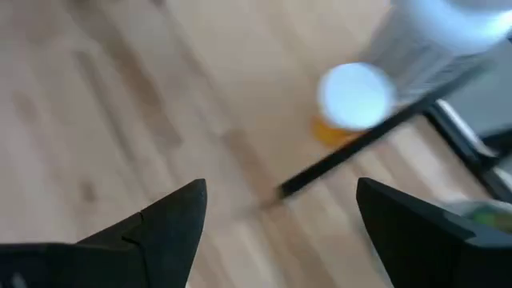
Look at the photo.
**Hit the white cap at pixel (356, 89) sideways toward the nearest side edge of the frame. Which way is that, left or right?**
right

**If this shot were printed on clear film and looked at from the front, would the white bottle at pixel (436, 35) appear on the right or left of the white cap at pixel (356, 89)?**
right

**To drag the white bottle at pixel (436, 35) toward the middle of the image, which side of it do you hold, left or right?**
left

